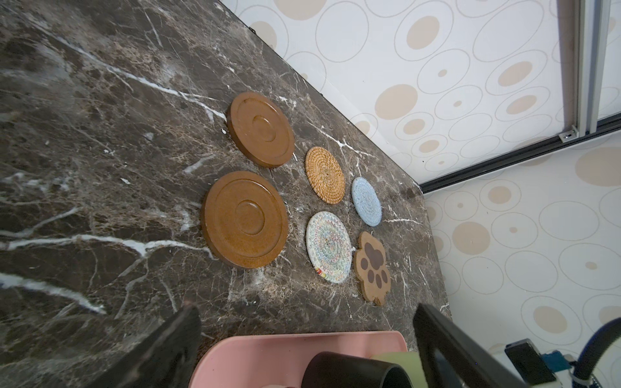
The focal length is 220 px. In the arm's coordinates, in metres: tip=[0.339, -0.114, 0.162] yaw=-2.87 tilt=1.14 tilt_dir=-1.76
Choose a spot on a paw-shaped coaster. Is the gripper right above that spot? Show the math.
Paw-shaped coaster: pixel (373, 265)
Where the gripper would land: (184, 319)
Gap right in the picture ≈ 0.318 m
Gap up in the picture ≈ 0.081 m
Picture right, in the arm's axes = (cos(yaw), sin(yaw)) = (cos(-2.87), sin(-2.87)) = (-0.963, -0.268)
Picture up, in the arm's axes = (-sin(yaw), cos(yaw)) = (0.268, -0.963)
Move = gap right * picture right + gap up * picture up = 0.318 * (-0.963, -0.268) + 0.081 * (0.268, -0.963) = (-0.285, -0.163) m
Goal = tip + move = (0.339, -0.114) + (-0.285, -0.163) = (0.054, -0.277) m
Length of the move = sqrt((-0.285)^2 + (-0.163)^2) = 0.328 m
Lined up (within 0.02 m)? 0.328 >= 0.02, so no
